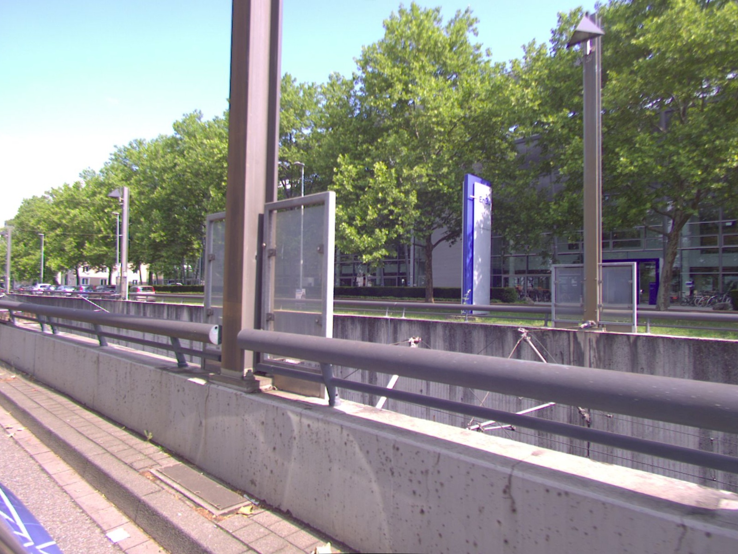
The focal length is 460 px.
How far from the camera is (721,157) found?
14.7 meters

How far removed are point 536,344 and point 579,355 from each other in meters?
0.86

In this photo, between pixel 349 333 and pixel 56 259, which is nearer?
pixel 349 333

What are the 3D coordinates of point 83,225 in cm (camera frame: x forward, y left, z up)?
(6238, 3840, 670)

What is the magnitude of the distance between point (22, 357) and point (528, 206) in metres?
22.0

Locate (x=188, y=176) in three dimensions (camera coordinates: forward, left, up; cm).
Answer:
(4371, 1703, 924)

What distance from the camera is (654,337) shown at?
8.14 metres

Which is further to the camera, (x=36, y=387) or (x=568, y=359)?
(x=568, y=359)

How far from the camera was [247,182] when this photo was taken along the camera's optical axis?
3190cm

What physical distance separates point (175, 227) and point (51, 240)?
127ft

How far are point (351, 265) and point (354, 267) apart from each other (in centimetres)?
4

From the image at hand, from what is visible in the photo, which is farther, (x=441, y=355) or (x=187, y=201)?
(x=187, y=201)

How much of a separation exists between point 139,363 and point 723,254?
46.5 metres

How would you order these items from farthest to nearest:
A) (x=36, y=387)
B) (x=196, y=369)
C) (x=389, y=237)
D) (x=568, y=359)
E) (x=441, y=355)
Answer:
(x=196, y=369) > (x=441, y=355) > (x=568, y=359) > (x=36, y=387) > (x=389, y=237)

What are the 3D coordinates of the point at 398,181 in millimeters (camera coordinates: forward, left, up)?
(2478, -162, 500)

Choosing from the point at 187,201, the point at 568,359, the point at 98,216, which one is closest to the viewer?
the point at 568,359

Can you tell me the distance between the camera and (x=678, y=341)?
7.91 meters

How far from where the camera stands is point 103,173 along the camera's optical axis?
65159 mm

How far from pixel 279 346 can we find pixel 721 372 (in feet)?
38.9

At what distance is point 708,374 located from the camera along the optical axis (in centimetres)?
764

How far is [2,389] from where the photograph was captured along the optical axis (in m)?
5.93

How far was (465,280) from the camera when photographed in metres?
2.21

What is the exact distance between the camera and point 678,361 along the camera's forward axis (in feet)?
25.9
